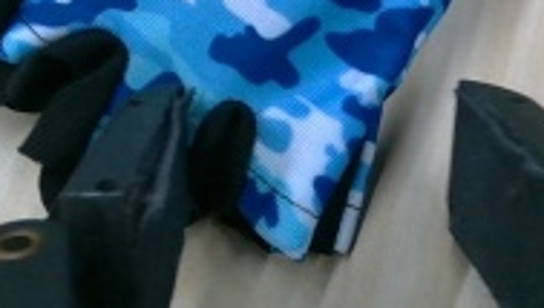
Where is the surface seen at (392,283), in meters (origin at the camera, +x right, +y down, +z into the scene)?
(0.020, 0.022, 0.109)

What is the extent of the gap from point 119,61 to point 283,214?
0.108 ft

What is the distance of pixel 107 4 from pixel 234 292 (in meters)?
0.053

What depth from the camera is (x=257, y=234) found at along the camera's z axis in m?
0.101

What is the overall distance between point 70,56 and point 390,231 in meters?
0.061

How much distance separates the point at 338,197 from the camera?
9.5 cm

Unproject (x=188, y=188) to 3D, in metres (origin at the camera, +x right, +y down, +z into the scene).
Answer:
(-0.012, 0.005, 0.090)

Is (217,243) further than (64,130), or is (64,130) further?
(217,243)

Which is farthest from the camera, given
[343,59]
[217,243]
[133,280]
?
[217,243]

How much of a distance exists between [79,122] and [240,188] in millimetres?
26

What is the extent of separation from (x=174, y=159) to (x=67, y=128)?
0.021 meters

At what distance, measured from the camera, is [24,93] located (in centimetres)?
9.3

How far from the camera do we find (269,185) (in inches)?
3.43

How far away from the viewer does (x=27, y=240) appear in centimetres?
6.7

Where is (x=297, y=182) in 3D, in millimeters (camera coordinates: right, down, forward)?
(4, 4, 86)

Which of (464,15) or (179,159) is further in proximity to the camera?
(464,15)

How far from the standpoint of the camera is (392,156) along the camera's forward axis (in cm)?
11.6

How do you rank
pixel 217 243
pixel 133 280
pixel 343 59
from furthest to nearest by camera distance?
pixel 217 243
pixel 343 59
pixel 133 280

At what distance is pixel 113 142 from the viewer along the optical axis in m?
0.077

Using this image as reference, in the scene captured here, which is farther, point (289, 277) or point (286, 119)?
point (289, 277)

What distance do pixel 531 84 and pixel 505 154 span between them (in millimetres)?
49

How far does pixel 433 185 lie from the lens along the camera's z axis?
0.114 metres

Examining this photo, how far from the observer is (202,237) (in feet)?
0.370
